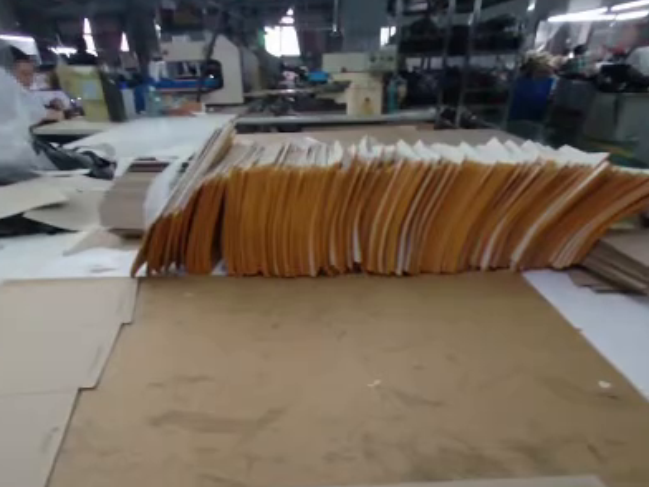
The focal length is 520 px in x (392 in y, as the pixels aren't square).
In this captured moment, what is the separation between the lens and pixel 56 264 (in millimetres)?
840

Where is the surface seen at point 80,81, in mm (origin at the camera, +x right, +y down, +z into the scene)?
(-1404, -1188, 3238)

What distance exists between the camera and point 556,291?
697 millimetres

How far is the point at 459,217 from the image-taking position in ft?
2.344

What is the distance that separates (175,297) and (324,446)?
38.4 cm

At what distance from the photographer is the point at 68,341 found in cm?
55.7

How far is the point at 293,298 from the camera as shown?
683mm

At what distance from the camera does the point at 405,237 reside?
72.1cm

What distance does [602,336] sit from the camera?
574mm

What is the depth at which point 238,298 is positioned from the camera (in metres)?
0.685

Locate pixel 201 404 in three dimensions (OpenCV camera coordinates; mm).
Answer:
(-112, 192, 434)

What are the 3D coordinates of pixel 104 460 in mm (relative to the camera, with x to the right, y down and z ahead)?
(-174, 223, 359)

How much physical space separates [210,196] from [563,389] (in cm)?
50.4

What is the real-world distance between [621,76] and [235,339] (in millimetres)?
7486

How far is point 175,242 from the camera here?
734mm
